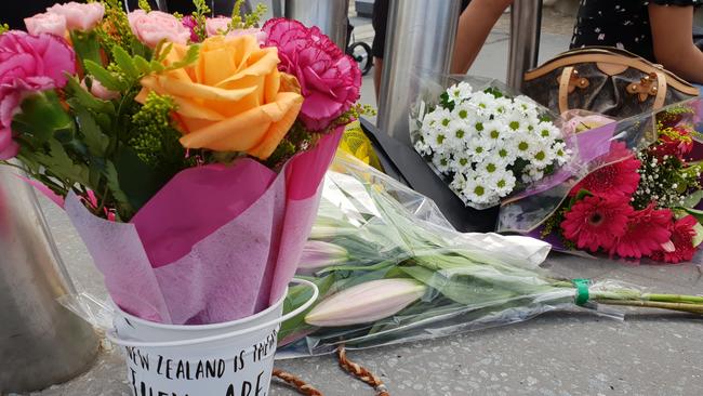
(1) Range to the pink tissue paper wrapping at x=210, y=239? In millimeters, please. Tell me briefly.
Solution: Depth: 672 millimetres.
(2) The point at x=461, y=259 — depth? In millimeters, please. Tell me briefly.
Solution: Maybe 1006 millimetres.
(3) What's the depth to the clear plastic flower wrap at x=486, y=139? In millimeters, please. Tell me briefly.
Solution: Around 1141 millimetres.
